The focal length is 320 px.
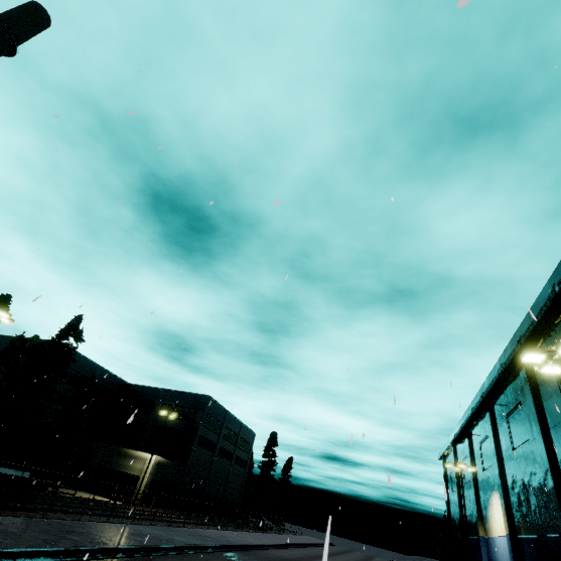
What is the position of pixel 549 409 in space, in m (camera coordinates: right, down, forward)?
(16.06, 7.72, 19.62)

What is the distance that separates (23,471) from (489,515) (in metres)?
37.6

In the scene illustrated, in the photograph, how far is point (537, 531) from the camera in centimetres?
2116

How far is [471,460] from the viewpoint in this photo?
35766 millimetres

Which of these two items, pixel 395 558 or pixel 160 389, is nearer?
pixel 160 389

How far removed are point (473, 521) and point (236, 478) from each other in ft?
135

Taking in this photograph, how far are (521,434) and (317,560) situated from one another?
23930 millimetres

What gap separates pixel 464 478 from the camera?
4083cm

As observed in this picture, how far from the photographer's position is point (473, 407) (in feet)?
98.8

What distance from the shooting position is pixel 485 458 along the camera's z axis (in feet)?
106

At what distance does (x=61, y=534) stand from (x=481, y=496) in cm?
3693

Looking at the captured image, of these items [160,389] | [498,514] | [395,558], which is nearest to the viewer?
[498,514]

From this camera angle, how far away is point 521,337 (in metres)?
19.5

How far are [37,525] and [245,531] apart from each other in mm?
34467

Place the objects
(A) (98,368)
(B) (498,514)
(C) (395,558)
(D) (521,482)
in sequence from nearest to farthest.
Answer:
(D) (521,482) → (B) (498,514) → (A) (98,368) → (C) (395,558)

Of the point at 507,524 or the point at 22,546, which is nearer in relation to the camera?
the point at 22,546

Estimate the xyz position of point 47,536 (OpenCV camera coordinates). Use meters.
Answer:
(-9.93, 10.89, 13.84)

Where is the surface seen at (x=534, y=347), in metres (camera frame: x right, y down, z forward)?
(14.71, 3.93, 18.96)

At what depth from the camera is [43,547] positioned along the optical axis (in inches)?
473

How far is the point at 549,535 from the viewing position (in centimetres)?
1964

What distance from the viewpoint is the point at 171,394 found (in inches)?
2112

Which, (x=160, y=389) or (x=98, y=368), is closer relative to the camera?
(x=98, y=368)

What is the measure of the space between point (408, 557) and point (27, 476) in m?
89.6
